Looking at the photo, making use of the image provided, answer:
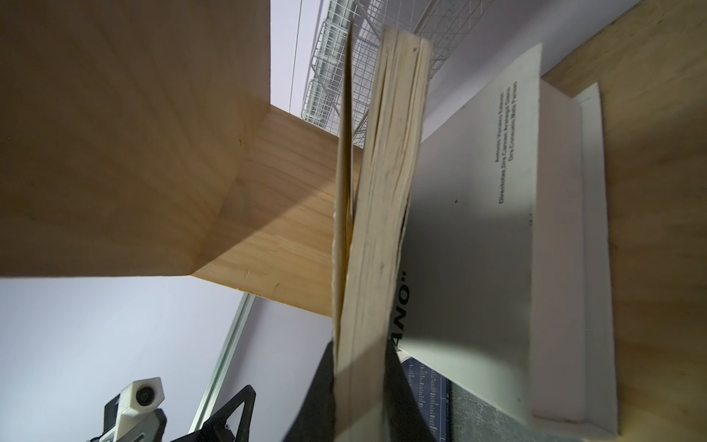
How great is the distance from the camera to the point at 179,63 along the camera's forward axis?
0.116 meters

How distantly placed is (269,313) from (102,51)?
63.9 cm

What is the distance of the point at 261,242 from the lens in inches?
10.57

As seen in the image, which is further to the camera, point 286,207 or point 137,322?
point 137,322

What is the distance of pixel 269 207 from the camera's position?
279 mm

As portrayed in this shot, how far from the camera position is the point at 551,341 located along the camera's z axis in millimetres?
90

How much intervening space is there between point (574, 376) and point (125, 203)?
0.644 ft

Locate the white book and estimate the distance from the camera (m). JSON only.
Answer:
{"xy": [478, 229], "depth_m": 0.124}

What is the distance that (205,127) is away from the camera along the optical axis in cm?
16.3

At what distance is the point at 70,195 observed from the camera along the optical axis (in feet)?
0.278

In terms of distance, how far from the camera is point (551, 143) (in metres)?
0.116

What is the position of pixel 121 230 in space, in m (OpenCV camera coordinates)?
(-0.111, 0.008, 0.117)

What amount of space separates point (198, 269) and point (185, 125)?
155 millimetres

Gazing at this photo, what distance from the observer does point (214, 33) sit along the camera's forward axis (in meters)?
0.136

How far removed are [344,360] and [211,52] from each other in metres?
0.162

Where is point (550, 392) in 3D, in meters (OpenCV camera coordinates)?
(0.066, 0.058, 0.085)

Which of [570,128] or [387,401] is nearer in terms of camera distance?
[387,401]
